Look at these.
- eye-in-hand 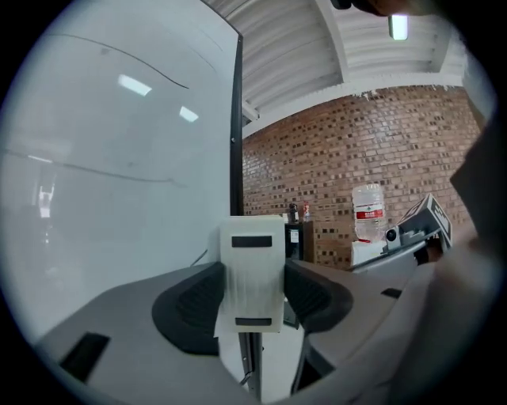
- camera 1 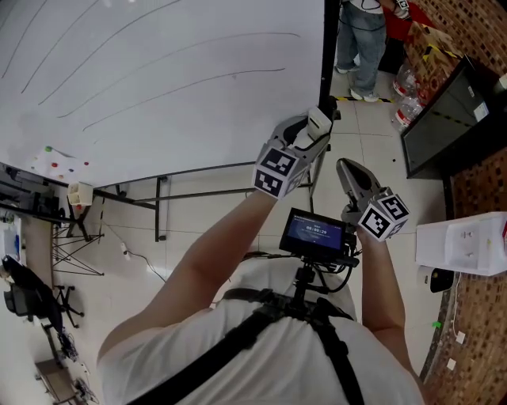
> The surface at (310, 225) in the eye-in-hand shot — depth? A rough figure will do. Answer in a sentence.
The camera sees the surface at (310, 225) in the eye-in-hand shot at a depth of 1230 millimetres.
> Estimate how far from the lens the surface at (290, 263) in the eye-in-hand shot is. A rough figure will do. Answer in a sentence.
The depth of the surface at (290, 263) in the eye-in-hand shot is 87 millimetres.
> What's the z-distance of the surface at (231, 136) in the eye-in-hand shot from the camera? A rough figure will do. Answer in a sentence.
Along the camera's viewing axis, the surface at (231, 136) in the eye-in-hand shot is 132 millimetres out.
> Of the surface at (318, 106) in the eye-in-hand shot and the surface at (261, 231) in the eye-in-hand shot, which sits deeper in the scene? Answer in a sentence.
Comparing the surface at (318, 106) in the eye-in-hand shot with the surface at (261, 231) in the eye-in-hand shot, the object at greater depth is the surface at (318, 106) in the eye-in-hand shot.
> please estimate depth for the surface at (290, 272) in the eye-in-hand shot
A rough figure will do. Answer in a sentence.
From where the picture was taken, the surface at (290, 272) in the eye-in-hand shot is about 79 millimetres away.
